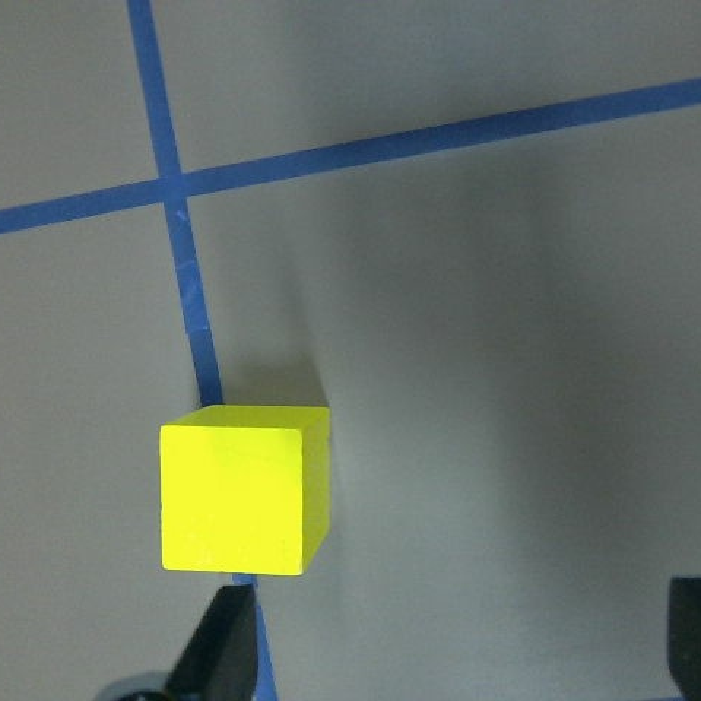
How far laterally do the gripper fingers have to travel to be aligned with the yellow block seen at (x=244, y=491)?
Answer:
My estimate is 67 millimeters left.
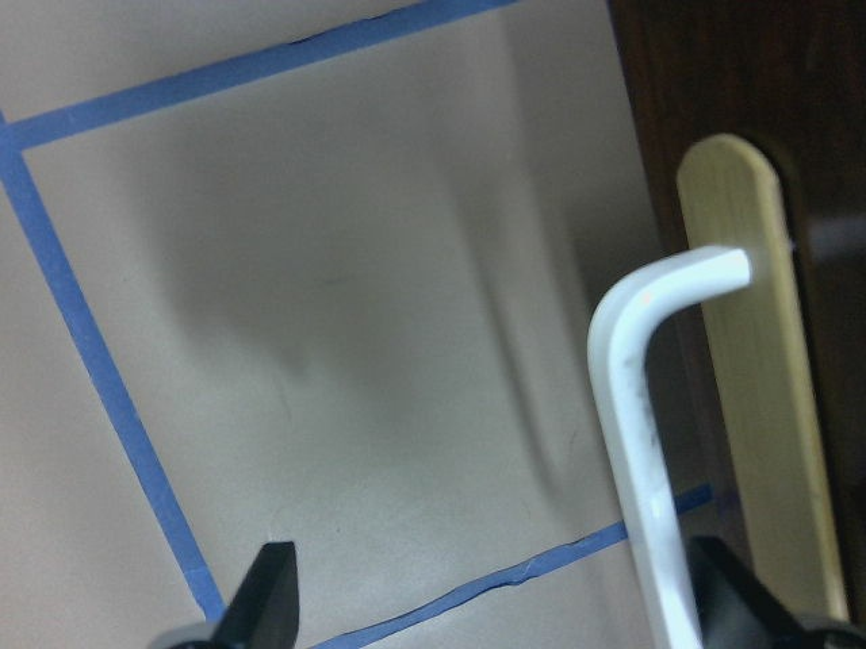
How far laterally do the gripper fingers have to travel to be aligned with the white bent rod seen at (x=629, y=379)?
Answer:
My estimate is 35 millimeters right.
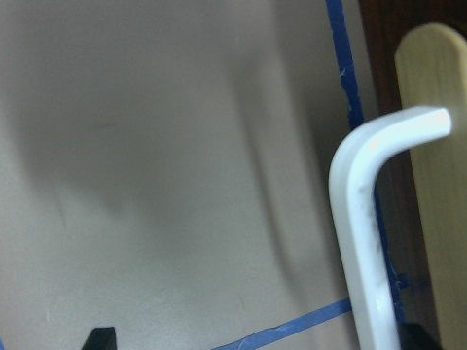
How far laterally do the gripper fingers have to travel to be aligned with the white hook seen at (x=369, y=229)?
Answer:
My estimate is 44 millimeters right.
